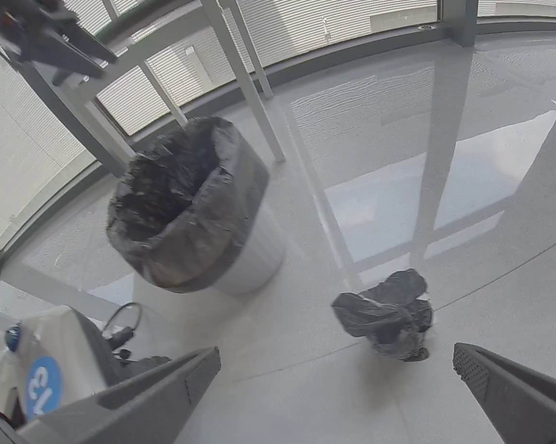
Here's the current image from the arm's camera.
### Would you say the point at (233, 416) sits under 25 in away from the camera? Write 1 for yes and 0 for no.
1

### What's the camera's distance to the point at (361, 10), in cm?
Approx. 73.6 cm.

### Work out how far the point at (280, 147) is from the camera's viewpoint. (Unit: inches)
Approx. 24.2 in.

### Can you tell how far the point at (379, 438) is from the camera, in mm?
Approx. 259 mm.

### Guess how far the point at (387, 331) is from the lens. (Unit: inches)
Approx. 8.8 in.

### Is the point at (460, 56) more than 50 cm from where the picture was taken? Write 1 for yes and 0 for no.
1

